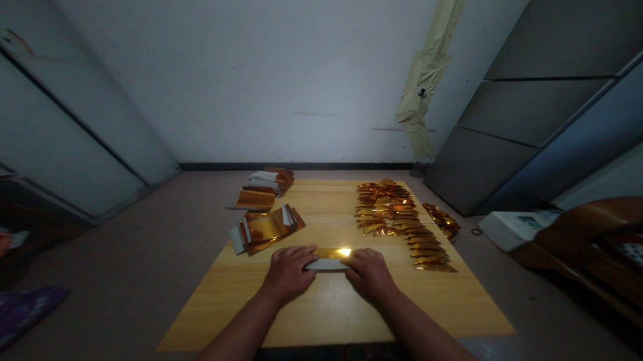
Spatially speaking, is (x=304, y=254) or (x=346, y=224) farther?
(x=346, y=224)

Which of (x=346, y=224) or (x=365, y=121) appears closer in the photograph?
(x=346, y=224)

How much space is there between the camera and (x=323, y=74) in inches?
48.53

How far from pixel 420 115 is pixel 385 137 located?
0.378 meters

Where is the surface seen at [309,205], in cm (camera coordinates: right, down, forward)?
(-3.9, 11.5, 57.7)

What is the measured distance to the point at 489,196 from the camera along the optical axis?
37.68 inches

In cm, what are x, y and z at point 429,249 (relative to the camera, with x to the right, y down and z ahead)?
(28.3, 24.0, 40.4)

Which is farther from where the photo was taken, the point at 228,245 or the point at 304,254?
the point at 228,245

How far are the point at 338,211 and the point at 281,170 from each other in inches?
12.56

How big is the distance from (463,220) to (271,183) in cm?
142.5

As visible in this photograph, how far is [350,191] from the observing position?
658 millimetres

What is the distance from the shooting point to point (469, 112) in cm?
101.1

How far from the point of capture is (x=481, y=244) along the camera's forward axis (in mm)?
954

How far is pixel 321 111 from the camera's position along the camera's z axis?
142.7 centimetres

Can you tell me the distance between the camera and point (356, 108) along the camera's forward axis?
1380 mm

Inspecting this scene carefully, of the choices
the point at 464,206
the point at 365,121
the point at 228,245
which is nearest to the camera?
the point at 228,245

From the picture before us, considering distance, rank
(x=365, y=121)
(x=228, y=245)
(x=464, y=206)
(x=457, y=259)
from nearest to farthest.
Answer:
(x=457, y=259) → (x=228, y=245) → (x=464, y=206) → (x=365, y=121)

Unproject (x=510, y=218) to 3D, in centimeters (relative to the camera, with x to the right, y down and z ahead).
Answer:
(118.8, 32.0, 90.9)

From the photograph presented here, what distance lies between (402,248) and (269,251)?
1.111 ft

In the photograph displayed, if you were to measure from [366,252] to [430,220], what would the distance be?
0.916 feet

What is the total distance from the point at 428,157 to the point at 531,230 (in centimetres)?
118.6

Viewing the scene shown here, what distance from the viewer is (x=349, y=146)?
1.614m

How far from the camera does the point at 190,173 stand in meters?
2.077
